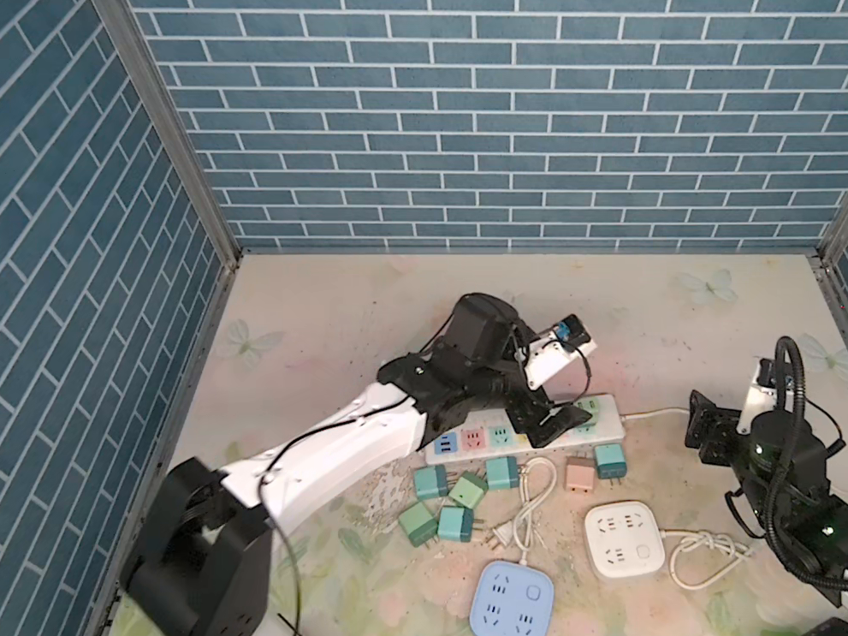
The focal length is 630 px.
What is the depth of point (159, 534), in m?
0.46
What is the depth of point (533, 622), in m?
0.79
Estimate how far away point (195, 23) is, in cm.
92.2
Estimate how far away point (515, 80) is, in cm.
99.0
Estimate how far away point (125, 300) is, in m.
0.94
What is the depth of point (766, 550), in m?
0.86
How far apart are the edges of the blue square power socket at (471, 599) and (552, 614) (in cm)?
10.5
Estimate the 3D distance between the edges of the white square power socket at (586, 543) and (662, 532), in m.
0.11
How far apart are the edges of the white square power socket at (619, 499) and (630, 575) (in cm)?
9.8
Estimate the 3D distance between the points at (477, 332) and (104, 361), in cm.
58.8
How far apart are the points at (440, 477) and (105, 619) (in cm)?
47.4
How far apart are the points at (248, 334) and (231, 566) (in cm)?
75.1
